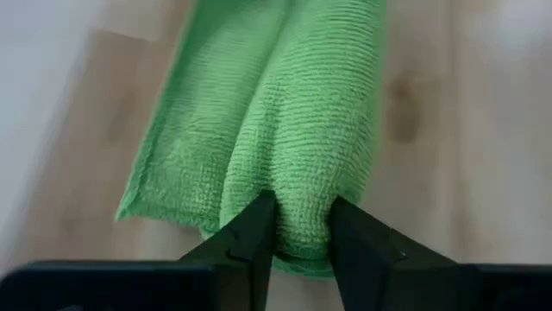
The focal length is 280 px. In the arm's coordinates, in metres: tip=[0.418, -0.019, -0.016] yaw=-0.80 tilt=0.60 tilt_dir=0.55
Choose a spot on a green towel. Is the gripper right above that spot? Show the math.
Green towel: pixel (265, 123)
Where the gripper would land: (304, 206)
Offset right in the image ≈ -0.017 m
Offset up in the image ≈ 0.028 m
Image right, in the arm's axes = (cos(yaw), sin(yaw)) = (cos(-0.80), sin(-0.80)) = (0.697, -0.717)
Image up, in the arm's axes = (-sin(yaw), cos(yaw)) = (0.717, 0.697)
Move = offset right × image right + offset up × image up = -0.017 × (0.697, -0.717) + 0.028 × (0.717, 0.697) = (0.008, 0.032) m
Goal = tip + move = (0.418, -0.019) + (0.008, 0.032) = (0.426, 0.013) m
Distance to move = √(0.008² + 0.032²) = 0.033 m
Lined up (within 0.02 m)? 0.033 ≥ 0.02, so no
